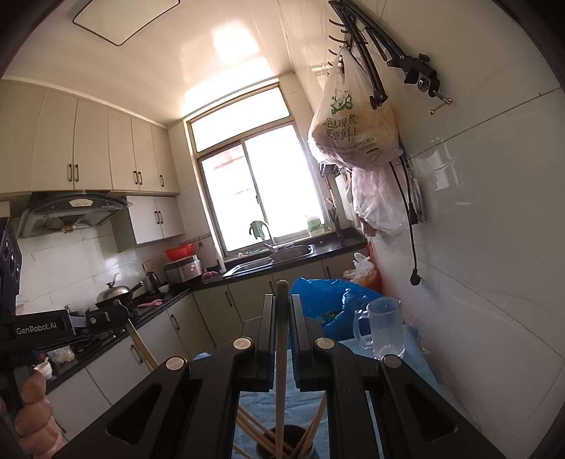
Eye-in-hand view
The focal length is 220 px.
**The spot at [443, 147] and the spot at [125, 335]: how much farther off is the second one, in inches?**
25.2

**Along the viewing direction, how far away is the spot at [211, 325], in inches?**
68.3

**What's the additional depth of the spot at [245, 313] compared with the spot at [304, 321], in inches?**
61.4

**Would you say the spot at [309, 329] or the spot at [380, 142] is farther from the camera?**
spot at [380, 142]

